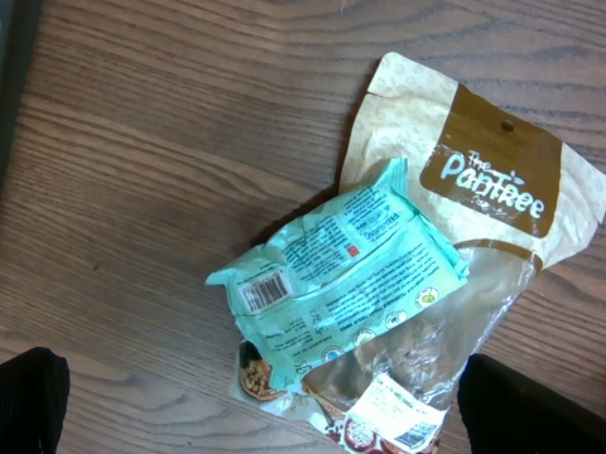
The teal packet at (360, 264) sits 21.4cm from the camera.
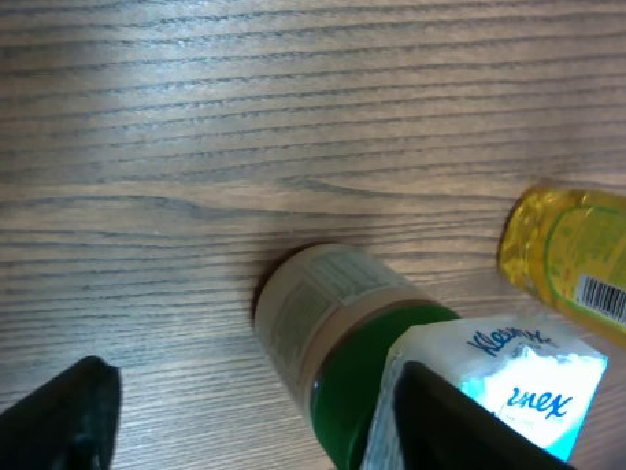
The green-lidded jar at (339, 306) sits 15.9cm from the camera.
